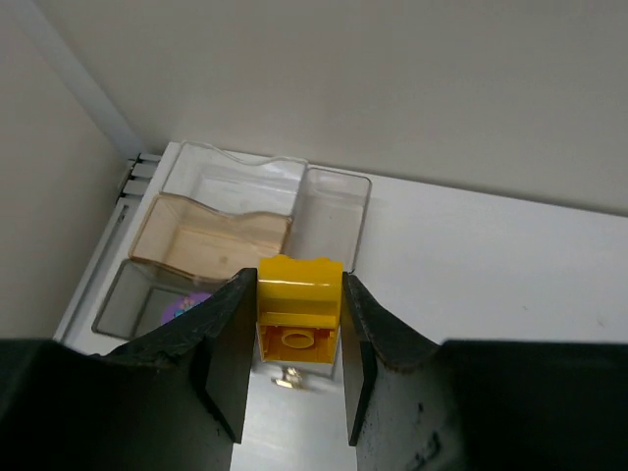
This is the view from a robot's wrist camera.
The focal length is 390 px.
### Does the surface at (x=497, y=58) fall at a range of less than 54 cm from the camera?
yes

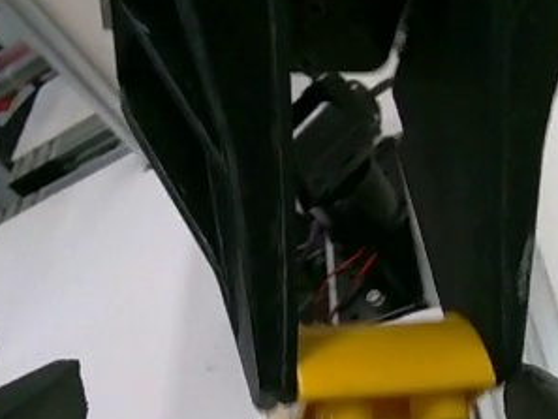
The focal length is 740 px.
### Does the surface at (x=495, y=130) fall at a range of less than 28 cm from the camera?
yes

